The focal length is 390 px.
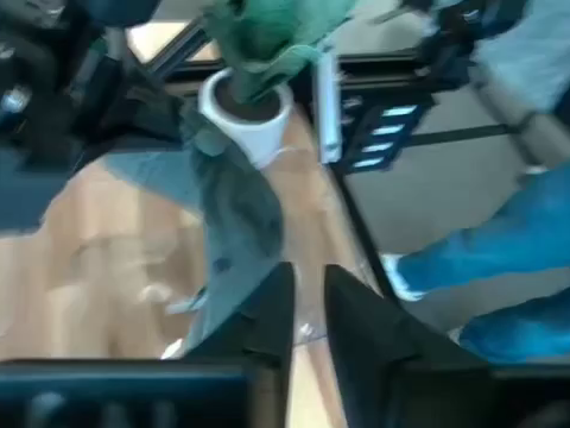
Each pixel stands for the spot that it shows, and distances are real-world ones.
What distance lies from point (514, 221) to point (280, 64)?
0.738 meters

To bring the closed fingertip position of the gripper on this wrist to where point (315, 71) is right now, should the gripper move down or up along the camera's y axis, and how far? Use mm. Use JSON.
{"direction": "up", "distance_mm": 190}

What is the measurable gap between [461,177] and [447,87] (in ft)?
4.061

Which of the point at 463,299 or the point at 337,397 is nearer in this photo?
the point at 337,397

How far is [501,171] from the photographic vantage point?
1.812m

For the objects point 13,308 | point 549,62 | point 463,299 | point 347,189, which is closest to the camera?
point 13,308

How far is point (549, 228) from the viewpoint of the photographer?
77.6 cm

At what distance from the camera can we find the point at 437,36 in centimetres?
58.2

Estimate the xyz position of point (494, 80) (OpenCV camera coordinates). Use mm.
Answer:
(1209, -770, 2216)

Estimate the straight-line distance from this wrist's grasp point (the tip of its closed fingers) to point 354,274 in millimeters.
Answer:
319

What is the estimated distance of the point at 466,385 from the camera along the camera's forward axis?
43 mm

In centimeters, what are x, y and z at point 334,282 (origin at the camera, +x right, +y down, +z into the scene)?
(1.2, 1.7, 9.4)

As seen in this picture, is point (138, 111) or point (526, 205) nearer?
point (138, 111)

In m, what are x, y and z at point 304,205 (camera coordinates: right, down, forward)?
(0.023, -0.010, 0.452)

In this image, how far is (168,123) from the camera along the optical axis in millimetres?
207

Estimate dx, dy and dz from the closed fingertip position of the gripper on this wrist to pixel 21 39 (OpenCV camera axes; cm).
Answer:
(-11.4, -9.0, 4.2)

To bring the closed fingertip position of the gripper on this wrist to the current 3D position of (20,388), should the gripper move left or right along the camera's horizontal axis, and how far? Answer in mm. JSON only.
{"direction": "left", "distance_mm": 33}

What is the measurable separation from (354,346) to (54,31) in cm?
17.3

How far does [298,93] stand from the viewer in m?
0.507

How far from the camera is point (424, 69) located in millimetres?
608

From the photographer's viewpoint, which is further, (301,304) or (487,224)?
(487,224)

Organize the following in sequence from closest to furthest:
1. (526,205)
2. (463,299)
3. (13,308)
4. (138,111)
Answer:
(138,111) < (13,308) < (526,205) < (463,299)

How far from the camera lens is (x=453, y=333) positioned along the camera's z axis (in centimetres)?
124.0

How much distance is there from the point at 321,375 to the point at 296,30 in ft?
1.014

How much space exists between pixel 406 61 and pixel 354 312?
24.47 inches

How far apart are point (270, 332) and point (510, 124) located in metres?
2.353

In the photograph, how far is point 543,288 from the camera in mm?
1435
